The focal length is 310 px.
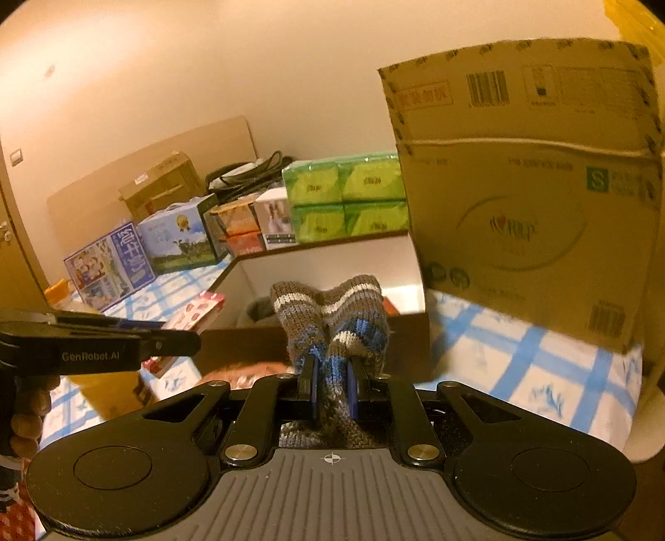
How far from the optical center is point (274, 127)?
1.605m

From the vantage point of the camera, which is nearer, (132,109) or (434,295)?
(434,295)

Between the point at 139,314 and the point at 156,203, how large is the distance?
772 millimetres

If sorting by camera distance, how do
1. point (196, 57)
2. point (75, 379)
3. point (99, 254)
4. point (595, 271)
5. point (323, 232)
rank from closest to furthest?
1. point (75, 379)
2. point (595, 271)
3. point (323, 232)
4. point (99, 254)
5. point (196, 57)

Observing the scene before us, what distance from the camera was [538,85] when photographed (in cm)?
23.6

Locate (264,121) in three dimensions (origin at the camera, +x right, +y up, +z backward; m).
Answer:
(-0.397, 0.987, -1.643)

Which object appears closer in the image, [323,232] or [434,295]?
[434,295]

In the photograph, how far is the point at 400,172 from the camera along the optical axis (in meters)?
0.484

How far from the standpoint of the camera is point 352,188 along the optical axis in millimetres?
567

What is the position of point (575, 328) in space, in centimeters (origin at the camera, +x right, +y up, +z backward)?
(35.0, -5.9, -34.4)

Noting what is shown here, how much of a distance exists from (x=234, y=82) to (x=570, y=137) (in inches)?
80.93

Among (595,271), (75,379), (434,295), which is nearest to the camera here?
(75,379)

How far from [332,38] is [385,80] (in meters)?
0.981

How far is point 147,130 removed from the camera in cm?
142.0

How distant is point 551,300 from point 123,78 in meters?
2.138

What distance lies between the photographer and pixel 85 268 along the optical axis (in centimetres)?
77.8

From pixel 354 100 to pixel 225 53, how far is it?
1.175 meters

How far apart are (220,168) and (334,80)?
3.071 feet

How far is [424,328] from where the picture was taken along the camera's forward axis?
13.22 inches

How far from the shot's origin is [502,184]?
346 millimetres

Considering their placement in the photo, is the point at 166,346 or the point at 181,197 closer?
the point at 166,346

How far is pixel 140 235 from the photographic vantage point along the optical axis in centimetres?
92.7

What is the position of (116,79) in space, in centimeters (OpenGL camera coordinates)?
(-124.8, 121.2, -117.8)
